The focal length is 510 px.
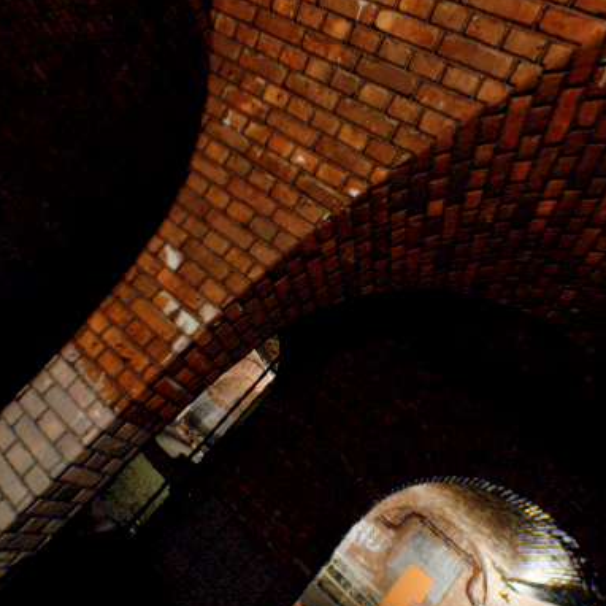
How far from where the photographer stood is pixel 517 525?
11.3 m

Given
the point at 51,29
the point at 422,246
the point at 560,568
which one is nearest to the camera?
the point at 422,246

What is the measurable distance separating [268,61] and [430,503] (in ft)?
60.9

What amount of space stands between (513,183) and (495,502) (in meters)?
10.6

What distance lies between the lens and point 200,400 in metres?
28.7

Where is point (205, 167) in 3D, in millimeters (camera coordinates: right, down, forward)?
(-498, -689, 2555)

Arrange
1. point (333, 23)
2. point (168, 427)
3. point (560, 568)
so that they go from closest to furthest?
point (333, 23), point (560, 568), point (168, 427)

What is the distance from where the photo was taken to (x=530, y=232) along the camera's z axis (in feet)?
9.10

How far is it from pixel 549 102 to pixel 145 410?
2.17 meters

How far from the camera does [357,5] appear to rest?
216 centimetres

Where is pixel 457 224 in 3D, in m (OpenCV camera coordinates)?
(0.80, -0.41, 2.66)

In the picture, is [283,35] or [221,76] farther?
[221,76]

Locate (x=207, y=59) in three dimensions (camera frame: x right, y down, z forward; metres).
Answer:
(-0.87, -2.20, 4.53)

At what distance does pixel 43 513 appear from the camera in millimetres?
2261

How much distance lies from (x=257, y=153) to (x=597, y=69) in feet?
4.64

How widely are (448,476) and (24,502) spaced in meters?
5.57

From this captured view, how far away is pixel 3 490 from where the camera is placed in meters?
2.16

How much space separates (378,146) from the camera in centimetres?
218

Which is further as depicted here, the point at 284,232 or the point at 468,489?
the point at 468,489

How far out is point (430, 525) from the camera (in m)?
19.5

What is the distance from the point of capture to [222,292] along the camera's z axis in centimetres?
234

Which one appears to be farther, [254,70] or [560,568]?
[560,568]

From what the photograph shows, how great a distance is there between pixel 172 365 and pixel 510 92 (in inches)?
70.7
